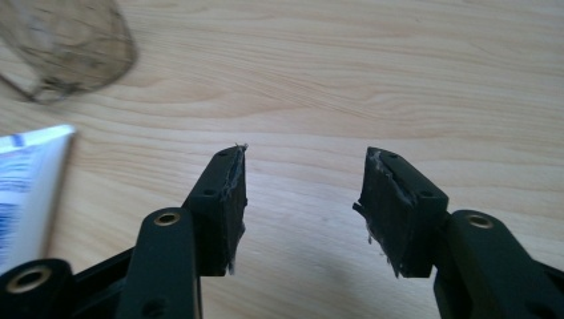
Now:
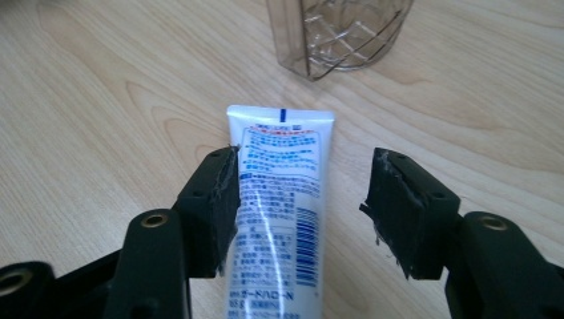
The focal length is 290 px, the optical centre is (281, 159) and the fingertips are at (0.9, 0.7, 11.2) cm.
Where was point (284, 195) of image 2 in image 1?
out of view
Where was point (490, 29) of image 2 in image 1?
[214, 31]
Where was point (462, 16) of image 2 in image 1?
[193, 28]
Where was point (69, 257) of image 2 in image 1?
out of view
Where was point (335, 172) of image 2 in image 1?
[75, 171]
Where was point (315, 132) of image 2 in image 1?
[45, 143]
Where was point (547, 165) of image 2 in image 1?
[257, 108]
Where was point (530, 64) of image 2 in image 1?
[244, 45]
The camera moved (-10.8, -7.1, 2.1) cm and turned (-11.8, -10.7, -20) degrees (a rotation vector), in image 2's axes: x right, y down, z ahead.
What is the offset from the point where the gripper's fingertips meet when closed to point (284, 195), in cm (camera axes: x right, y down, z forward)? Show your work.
Match in image 1: out of view, so can't triangulate
Depth ≈ 13.0 cm
Right of the camera = (x - centre x) · depth / focal length = (284 - 281) · 13.0 / 290 = 0.1 cm
Down from the camera = (y - centre y) · depth / focal length = (195 - 159) · 13.0 / 290 = 1.6 cm
From the fingertips = (right, down, depth) - fingertips = (0.1, 1.6, 13.0) - (0.9, 0.7, 11.2) = (-0.8, 0.9, 1.8) cm
Between the fingers? maybe
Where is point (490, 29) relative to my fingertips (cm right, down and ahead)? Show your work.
Match in image 1: (214, 31)
Lens distortion: small
Without the rotation = (214, 31) rotated by (11.8, 10.7, 20) degrees = (328, -54)
Disparity in x = 328 - 490 = -162 px
Pixels from centre = 328 - 281 = 47 px
Depth = (focal length · move right - pixels from centre · move ahead) / disparity = (290 · (-10.8) - 47 · 2.1) / (-162) = (-3132 - 98.7) / (-162) = -3230.7 / (-162) = 19.9 cm
Right of the camera ≈ 14.5 cm
Down from the camera ≈ -9.0 cm
From the fingertips = (right, down, depth) - fingertips = (14.5, -9.0, 19.9) - (0.9, 0.7, 11.2) = (13.6, -9.7, 8.7) cm
Between the fingers? no
